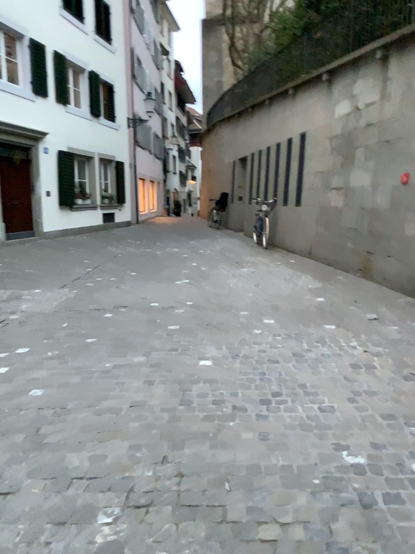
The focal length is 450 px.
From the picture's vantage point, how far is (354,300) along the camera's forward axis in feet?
16.1

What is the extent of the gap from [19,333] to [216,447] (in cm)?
275

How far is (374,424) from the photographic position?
246cm

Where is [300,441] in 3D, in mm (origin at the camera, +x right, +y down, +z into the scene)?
(480, 871, 2324)

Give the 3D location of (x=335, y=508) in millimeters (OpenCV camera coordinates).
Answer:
(519, 959, 1838)

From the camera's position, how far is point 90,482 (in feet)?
6.78

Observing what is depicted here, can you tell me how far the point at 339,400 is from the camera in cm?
275

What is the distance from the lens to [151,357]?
3592mm

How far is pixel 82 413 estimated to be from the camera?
2723mm

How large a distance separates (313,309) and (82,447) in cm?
295

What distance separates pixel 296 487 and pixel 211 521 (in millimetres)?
414

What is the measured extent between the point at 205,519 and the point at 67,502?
0.61m

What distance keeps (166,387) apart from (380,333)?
1.95m

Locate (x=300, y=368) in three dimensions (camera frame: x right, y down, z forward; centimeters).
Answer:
(67, 70, 327)

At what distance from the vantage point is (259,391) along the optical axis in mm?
2918

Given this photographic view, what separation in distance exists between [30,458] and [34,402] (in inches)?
26.3

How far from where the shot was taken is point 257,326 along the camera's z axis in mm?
4227

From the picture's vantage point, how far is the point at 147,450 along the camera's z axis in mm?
2305
